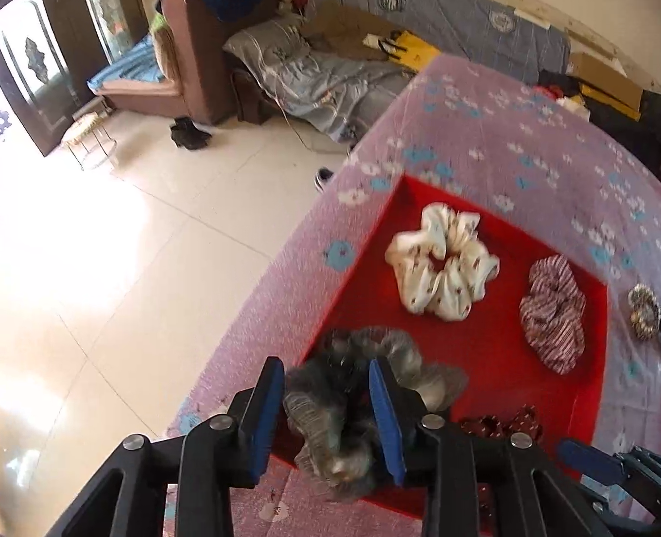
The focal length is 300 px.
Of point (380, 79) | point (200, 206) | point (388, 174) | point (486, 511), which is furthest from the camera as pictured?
point (200, 206)

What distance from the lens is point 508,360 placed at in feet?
0.65

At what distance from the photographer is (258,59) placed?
3.825ft

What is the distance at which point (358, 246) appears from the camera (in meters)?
0.24

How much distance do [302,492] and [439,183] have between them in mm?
303

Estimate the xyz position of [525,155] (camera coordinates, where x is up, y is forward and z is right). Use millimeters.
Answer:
(162, 332, 271)

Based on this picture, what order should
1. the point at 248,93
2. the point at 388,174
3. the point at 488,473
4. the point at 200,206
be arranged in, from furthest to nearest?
the point at 248,93 → the point at 200,206 → the point at 388,174 → the point at 488,473

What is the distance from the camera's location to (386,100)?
1.06 meters

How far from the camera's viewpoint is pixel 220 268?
1.12 m

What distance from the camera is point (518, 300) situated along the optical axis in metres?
0.22

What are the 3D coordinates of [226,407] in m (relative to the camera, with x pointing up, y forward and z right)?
(-0.093, 0.177, -0.071)

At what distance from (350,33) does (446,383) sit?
5.460 feet

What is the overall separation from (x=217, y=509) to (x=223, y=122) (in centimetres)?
194.6

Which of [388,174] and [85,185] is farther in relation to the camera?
[85,185]

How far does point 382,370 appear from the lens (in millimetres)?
110

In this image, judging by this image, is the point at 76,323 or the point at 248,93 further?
the point at 248,93

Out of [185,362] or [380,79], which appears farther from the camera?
[380,79]

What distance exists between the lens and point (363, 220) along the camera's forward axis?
0.832 feet

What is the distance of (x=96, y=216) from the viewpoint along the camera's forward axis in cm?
131.0

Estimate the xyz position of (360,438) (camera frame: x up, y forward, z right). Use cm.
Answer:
(-8.5, 13.2, 1.5)

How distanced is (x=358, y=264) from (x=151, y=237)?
4.367ft

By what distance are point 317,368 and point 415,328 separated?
8.6 cm

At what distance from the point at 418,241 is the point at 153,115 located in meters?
2.38
